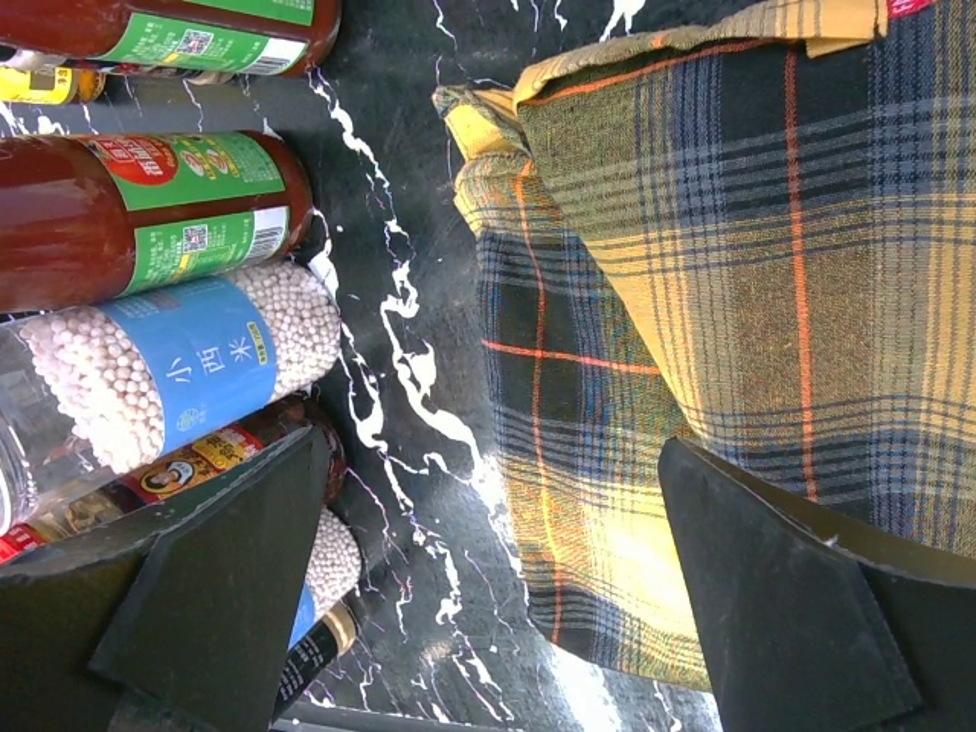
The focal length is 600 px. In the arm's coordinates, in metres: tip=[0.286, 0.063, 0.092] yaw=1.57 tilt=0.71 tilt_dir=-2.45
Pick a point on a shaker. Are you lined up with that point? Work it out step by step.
Shaker: pixel (168, 366)
Going straight down, the gripper lands at: (571, 380)
Offset right in the picture ≈ -0.119 m
Offset up in the picture ≈ 0.004 m
Picture right, in the arm's axes = (cos(yaw), sin(yaw)) = (cos(1.57), sin(1.57)) = (0.001, 1.000)
Picture up, in the arm's axes = (-sin(yaw), cos(yaw)) = (-1.000, 0.001)
Move = offset right × picture right + offset up × picture up = -0.119 × (0.001, 1.000) + 0.004 × (-1.000, 0.001) = (-0.004, -0.119) m
Goal = tip + move = (0.286, 0.063) + (-0.004, -0.119) = (0.282, -0.056) m
Distance to move = √((-0.004)² + (-0.119)²) = 0.119 m
Lined up (within 0.02 m)? 0.119 ≥ 0.02, so no
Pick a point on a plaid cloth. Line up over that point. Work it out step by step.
Plaid cloth: pixel (732, 229)
Going straight down, the gripper lands at: (571, 380)
Offset right in the picture ≈ 0.048 m
Offset up in the picture ≈ 0.052 m
Picture right, in the arm's axes = (cos(yaw), sin(yaw)) = (cos(1.57), sin(1.57)) = (0.001, 1.000)
Picture up, in the arm's axes = (-sin(yaw), cos(yaw)) = (-1.000, 0.001)
Move = offset right × picture right + offset up × picture up = 0.048 × (0.001, 1.000) + 0.052 × (-1.000, 0.001) = (-0.052, 0.048) m
Goal = tip + move = (0.286, 0.063) + (-0.052, 0.048) = (0.234, 0.111) m
Distance to move = √((-0.052)² + 0.048²) = 0.071 m
Lined up already (within 0.02 m)? 0.071 ≥ 0.02, so no
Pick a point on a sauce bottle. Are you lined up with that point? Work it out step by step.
Sauce bottle: pixel (153, 214)
Going straight down, the gripper lands at: (571, 380)
Offset right in the picture ≈ -0.123 m
Offset up in the picture ≈ 0.053 m
Picture right, in the arm's axes = (cos(yaw), sin(yaw)) = (cos(1.57), sin(1.57)) = (0.001, 1.000)
Picture up, in the arm's axes = (-sin(yaw), cos(yaw)) = (-1.000, 0.001)
Move = offset right × picture right + offset up × picture up = -0.123 × (0.001, 1.000) + 0.053 × (-1.000, 0.001) = (-0.053, -0.123) m
Goal = tip + move = (0.286, 0.063) + (-0.053, -0.123) = (0.233, -0.060) m
Distance to move = √((-0.053)² + (-0.123)²) = 0.134 m
Lined up (within 0.02 m)? 0.134 ≥ 0.02, so no
